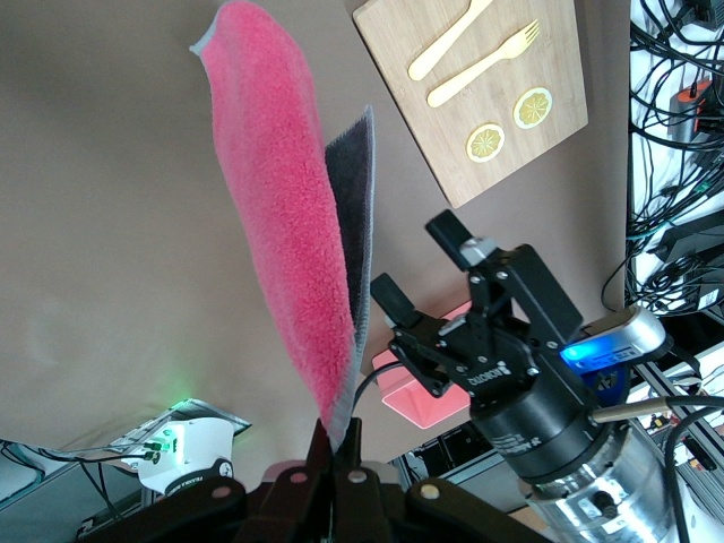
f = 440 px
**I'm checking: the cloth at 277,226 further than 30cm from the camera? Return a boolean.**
False

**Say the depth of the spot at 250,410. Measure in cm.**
~96cm

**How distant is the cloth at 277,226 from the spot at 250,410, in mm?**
~889mm

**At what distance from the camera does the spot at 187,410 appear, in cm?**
~88cm

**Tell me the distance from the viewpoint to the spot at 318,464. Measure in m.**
~0.13m

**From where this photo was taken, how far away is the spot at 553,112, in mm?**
~656mm

